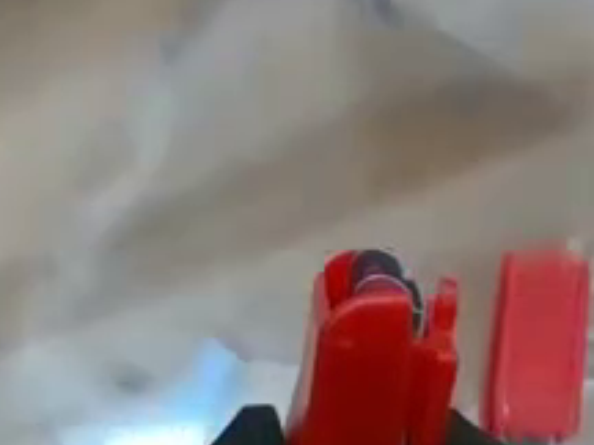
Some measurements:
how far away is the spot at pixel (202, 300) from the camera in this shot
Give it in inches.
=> 8.2 in
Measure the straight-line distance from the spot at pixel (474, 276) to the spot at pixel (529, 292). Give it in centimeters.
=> 1.6 cm
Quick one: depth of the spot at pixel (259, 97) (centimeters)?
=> 20.4 cm
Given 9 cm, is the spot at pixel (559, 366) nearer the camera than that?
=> No
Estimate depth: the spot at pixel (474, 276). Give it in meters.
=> 0.199 m
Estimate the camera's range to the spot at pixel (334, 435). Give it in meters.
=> 0.094 m
